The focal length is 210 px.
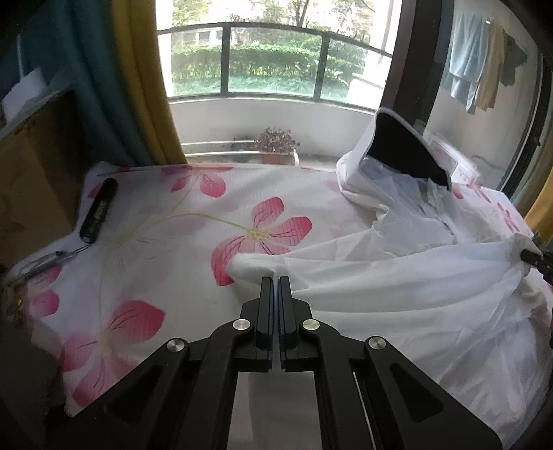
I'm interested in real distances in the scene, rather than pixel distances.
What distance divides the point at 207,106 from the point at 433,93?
148.3 centimetres

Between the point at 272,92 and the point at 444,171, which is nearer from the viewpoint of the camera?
the point at 444,171

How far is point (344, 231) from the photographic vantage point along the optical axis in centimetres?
21.8

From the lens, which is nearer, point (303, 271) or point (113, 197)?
point (303, 271)

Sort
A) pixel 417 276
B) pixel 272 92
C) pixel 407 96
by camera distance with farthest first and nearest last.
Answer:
pixel 272 92, pixel 407 96, pixel 417 276

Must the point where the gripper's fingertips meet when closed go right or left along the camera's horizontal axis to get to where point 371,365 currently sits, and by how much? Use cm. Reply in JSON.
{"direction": "right", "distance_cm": 3.3}

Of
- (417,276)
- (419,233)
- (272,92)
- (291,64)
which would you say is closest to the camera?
(417,276)

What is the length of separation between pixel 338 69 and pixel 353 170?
1.701 meters

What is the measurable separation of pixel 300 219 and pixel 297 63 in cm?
163.8

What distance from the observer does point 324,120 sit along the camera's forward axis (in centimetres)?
153.9

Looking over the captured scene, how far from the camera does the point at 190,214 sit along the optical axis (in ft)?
0.684

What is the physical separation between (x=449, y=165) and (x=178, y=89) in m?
2.415

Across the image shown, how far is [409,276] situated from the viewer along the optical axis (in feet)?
0.529

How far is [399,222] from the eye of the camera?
0.644 ft

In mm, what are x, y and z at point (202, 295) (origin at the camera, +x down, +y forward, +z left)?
(52, 153, 54)

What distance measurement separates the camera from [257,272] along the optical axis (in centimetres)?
14.9

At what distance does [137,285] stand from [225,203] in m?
0.122

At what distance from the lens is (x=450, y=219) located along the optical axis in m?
0.236

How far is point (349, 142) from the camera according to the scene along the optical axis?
170.8 centimetres

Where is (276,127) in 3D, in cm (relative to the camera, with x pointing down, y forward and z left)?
(-77.0, 154.6, -3.1)

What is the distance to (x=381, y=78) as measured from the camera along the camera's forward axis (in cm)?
141.3

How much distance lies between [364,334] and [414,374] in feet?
0.300

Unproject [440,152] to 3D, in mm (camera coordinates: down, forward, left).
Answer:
(-716, 1517, -1623)

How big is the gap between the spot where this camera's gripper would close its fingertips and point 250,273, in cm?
2.6

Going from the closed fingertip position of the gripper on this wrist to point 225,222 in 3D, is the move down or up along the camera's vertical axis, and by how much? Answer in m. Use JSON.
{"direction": "up", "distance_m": 0.039}

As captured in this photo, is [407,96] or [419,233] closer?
[419,233]

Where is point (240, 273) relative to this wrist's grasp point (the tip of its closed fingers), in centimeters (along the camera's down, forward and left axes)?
(-0.1, 2.3, 2.3)
